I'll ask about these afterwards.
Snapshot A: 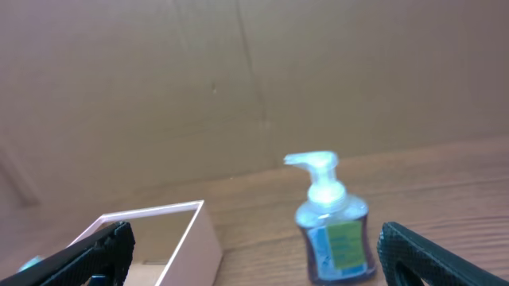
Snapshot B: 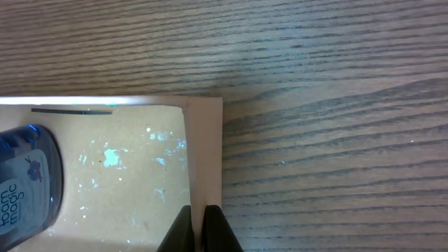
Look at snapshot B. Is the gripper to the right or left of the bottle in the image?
Right.
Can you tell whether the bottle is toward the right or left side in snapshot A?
Right.
